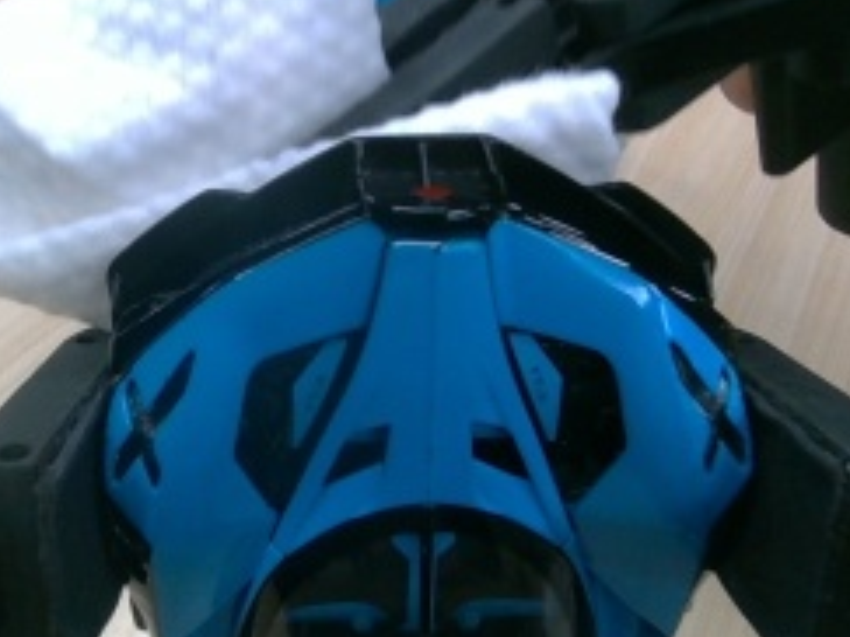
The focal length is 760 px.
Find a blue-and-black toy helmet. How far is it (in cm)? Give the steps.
Pixel: (428, 428)
Opposite edges: (102, 438), (746, 430)
Size in pixels = sqrt((746 - 102)^2 + (438 - 430)^2) = 644 px
True size: about 6.3 cm
Distance from the camera = focal length * true size / size in pixels = 760 * 6.3 / 644 = 7.4 cm
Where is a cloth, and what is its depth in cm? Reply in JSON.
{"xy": [138, 85], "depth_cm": 8.5}
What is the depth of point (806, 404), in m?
0.07
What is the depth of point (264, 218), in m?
0.07
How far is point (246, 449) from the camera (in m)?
0.07
